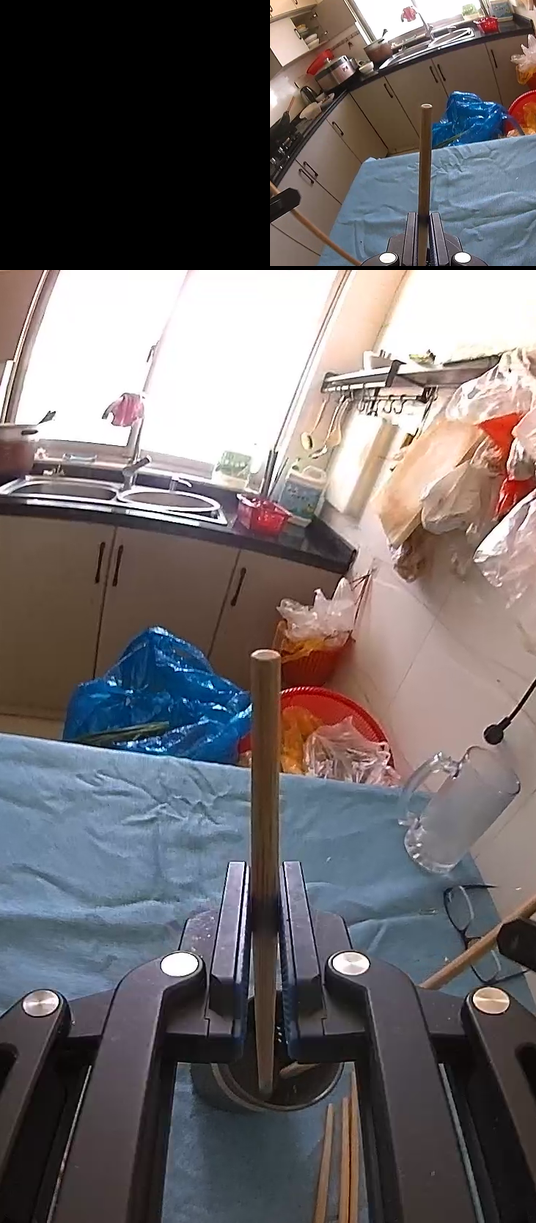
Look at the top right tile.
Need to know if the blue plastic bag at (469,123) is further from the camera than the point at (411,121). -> nope
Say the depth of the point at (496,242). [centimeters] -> Depth: 27.5 centimeters.
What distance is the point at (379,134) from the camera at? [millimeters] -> Roughly 1812 millimeters from the viewpoint.
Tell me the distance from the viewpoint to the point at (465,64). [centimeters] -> It's 121.7 centimeters away.
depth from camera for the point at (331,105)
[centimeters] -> Somewhere near 139.4 centimeters.
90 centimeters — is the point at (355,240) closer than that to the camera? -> yep
